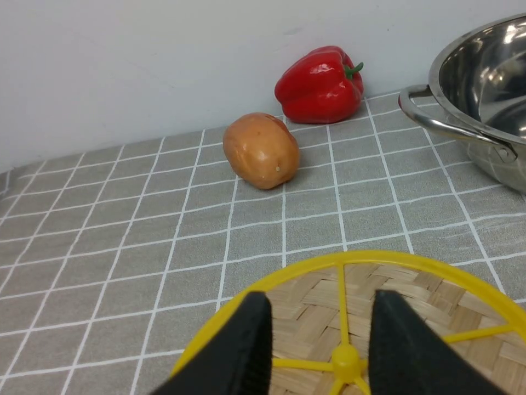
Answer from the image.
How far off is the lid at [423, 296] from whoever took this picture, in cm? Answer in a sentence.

The camera sees the lid at [423, 296] at a depth of 28.6 cm.

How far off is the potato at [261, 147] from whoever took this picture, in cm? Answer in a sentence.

The camera sees the potato at [261, 147] at a depth of 39.4 cm.

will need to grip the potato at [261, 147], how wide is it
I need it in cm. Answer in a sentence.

The potato at [261, 147] measures 5.8 cm across.

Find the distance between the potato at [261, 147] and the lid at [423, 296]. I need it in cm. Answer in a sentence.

The vector from the potato at [261, 147] to the lid at [423, 296] has a length of 18.0 cm.

